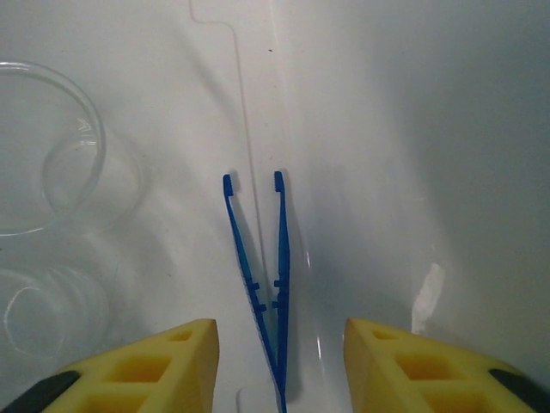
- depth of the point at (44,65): 14.9 centimeters
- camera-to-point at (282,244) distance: 15.7 centimeters
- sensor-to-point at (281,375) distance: 15.0 centimeters
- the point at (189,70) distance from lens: 15.9 centimeters
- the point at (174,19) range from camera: 16.1 centimeters
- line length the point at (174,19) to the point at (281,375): 17.4 centimeters
